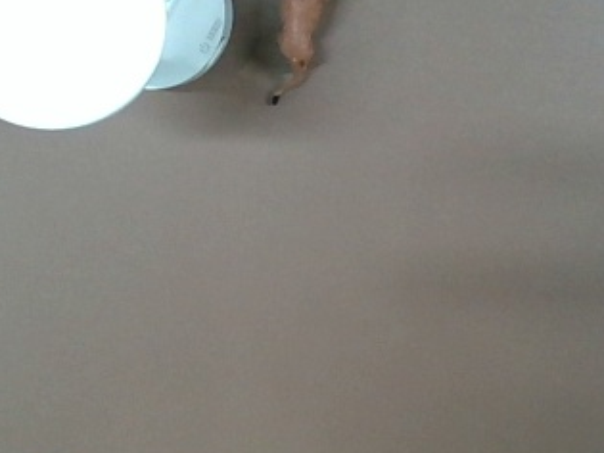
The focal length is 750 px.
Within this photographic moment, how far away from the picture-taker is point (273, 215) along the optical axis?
0.63m

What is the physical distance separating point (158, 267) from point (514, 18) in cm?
35.8

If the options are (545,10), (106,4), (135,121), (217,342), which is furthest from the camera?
(217,342)

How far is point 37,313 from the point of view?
65.8 cm

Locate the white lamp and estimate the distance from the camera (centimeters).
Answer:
(62,14), 38.1 centimeters

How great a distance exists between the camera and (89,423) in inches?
26.75

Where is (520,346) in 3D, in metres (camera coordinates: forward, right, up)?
(0.641, 0.191, -0.105)

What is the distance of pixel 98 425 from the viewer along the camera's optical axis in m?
0.68

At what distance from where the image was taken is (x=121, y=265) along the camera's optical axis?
644 millimetres

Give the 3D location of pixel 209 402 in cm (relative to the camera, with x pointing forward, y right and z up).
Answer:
(66.9, -8.2, -15.7)

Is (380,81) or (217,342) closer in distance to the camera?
(380,81)

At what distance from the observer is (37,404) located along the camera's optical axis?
0.68 meters

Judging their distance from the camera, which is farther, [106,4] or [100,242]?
[100,242]

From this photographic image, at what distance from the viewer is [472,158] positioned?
0.61 meters

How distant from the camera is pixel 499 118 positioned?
1.962 ft

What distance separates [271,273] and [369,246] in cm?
8.7

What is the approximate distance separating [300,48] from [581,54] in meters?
0.23

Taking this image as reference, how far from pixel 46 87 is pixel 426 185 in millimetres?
330
